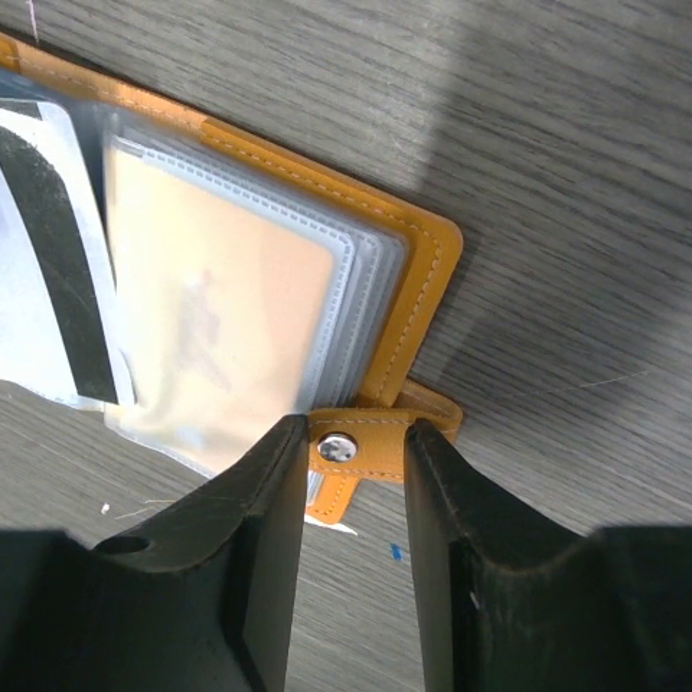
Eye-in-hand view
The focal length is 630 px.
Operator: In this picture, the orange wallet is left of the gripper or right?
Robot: For the orange wallet, it's right.
